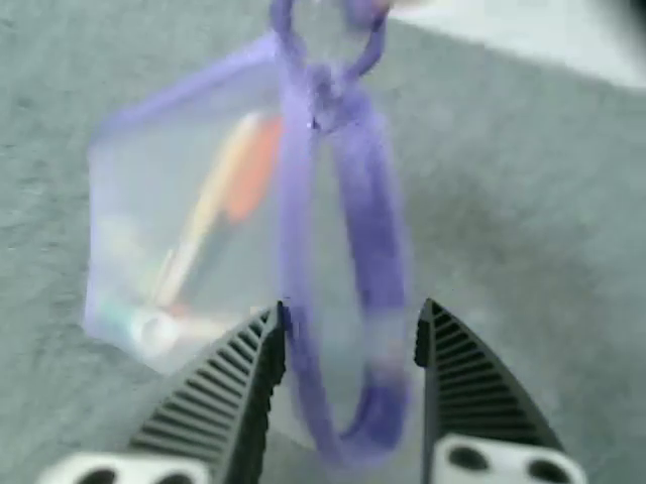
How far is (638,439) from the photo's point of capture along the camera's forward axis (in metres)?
0.355

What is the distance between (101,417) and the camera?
0.872 feet

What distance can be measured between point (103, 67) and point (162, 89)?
46 mm

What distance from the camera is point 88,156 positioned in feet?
1.058

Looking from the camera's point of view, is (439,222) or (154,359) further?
(439,222)

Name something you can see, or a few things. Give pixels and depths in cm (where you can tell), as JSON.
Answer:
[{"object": "purple zip band", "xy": [379, 232]}, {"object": "stationery", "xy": [232, 192]}, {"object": "pouch", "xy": [151, 222], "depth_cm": 31.4}]

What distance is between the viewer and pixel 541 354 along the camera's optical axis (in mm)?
361

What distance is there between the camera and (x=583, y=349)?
1.222 feet

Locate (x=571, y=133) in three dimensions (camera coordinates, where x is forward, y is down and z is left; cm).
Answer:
(46.8, -11.2, -25.6)

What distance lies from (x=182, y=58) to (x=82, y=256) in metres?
0.183

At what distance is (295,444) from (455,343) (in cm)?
21.3

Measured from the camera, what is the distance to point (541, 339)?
0.366m

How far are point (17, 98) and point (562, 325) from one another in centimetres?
45.1

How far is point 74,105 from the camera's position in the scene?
334 mm

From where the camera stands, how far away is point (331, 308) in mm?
328

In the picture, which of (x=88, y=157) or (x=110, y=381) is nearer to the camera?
(x=110, y=381)

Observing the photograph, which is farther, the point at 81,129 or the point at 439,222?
the point at 439,222

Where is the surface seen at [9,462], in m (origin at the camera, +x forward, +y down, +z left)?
(0.246, 0.119, 0.170)
